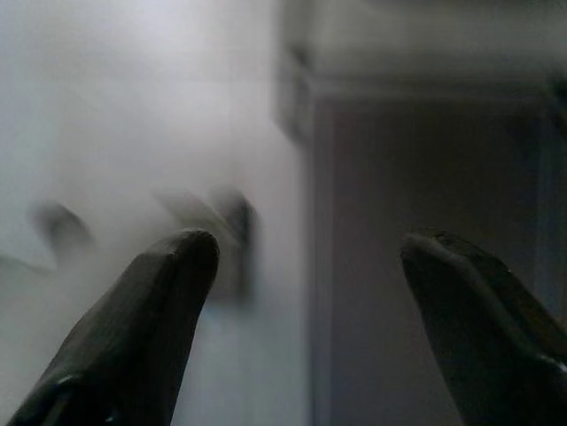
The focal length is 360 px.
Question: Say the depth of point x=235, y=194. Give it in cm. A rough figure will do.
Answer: 63 cm

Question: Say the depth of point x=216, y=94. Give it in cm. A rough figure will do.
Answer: 62 cm

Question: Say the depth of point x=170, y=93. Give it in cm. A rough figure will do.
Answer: 62 cm

